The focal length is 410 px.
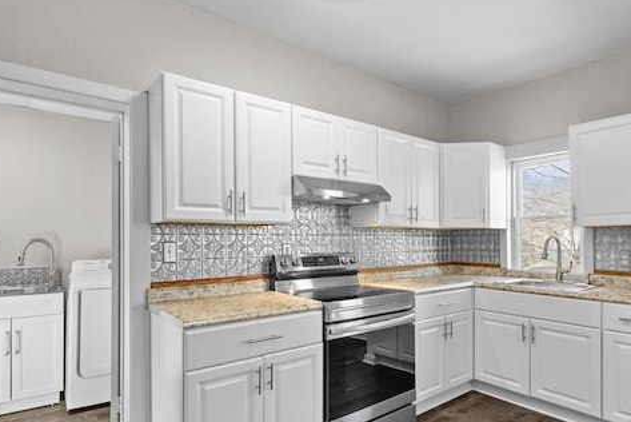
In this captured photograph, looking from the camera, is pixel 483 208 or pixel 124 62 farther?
pixel 483 208

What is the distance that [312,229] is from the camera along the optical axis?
10.2ft

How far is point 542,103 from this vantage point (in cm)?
353

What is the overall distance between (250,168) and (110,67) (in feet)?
2.94

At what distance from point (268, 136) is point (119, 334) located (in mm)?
1459

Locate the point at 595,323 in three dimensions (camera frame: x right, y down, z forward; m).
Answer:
(1.81, 0.73, 2.48)

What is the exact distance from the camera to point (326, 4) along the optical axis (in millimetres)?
2570

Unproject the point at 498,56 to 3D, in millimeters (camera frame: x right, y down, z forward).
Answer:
(1440, -1201, 3196)

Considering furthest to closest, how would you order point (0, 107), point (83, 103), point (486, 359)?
point (0, 107) > point (486, 359) > point (83, 103)

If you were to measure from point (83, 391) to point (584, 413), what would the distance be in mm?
3580

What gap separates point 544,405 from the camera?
9.08 ft

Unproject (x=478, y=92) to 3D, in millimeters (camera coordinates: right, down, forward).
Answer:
(1600, -1147, 3978)

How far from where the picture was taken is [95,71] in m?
2.29

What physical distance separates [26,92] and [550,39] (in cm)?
325

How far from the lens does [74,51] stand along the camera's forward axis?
2.24 metres

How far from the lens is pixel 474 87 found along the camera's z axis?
3846 mm

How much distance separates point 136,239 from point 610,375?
2.97 meters

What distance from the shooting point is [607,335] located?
242cm

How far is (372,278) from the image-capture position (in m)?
3.45

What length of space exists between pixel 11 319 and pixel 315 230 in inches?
92.6

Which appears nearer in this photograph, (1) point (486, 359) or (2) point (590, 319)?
(2) point (590, 319)

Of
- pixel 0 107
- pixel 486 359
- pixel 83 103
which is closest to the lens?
pixel 83 103
